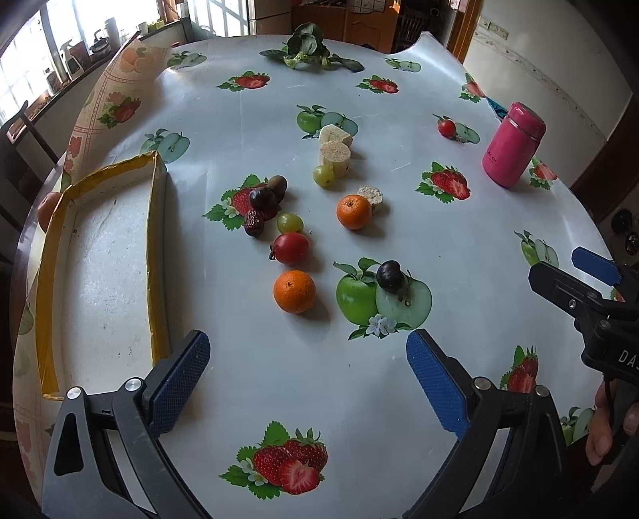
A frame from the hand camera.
**Question:** From the green grape at <288, 222>, how far is the wrinkled date at <255, 222>?
**Answer:** 0.033 m

**Question:** What is the depth value of the red tomato at <290, 248>?
**Answer:** 0.216 m

**Question:** What's nearer the camera in this picture, the yellow-rimmed tray at <154, 256> or the bench at <399, 224>?
**Answer:** The yellow-rimmed tray

**Question:** Looking at this photo, what's the depth of the brown kiwi-like fruit at <278, 185>?
**Answer:** 0.258 m

**Question:** How much distance separates the camera from the green grape at <288, 222>?
**Answer:** 0.234 m

